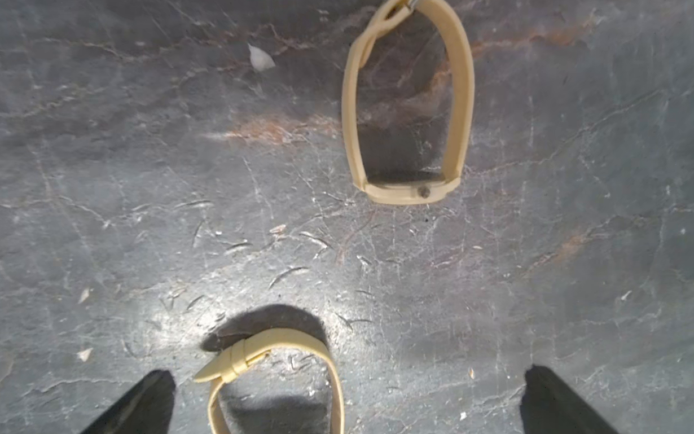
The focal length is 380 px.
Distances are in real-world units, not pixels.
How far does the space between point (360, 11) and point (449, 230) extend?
0.077m

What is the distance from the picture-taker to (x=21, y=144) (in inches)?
3.26

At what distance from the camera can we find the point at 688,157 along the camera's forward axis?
0.579 feet

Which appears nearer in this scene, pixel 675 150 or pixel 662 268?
pixel 675 150

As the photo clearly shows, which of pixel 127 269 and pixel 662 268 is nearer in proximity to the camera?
pixel 127 269

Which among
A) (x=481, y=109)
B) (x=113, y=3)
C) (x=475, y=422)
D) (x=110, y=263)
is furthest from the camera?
(x=475, y=422)

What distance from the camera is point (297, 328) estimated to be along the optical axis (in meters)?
0.134

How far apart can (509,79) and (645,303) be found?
6.18 inches

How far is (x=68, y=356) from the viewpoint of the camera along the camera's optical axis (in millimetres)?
104

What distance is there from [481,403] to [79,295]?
0.162 meters

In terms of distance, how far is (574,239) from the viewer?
164mm

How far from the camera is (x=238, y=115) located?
3.83 inches

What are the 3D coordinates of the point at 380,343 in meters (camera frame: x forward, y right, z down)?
(0.146, 0.013, 0.044)

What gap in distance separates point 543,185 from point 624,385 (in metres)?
0.148

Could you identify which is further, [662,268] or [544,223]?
[662,268]

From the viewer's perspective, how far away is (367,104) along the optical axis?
0.355 feet

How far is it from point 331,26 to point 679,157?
0.177m

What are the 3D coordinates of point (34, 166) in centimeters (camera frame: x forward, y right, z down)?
(8.6, -7.1, -1.1)

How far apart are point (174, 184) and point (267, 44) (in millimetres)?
42

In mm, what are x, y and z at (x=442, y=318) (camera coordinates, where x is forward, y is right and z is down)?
(152, 37, 36)

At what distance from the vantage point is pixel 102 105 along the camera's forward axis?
0.085 m

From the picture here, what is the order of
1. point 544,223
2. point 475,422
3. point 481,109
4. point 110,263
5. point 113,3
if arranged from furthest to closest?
point 475,422 > point 544,223 > point 481,109 > point 110,263 > point 113,3

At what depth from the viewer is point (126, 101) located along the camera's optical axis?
0.086 metres
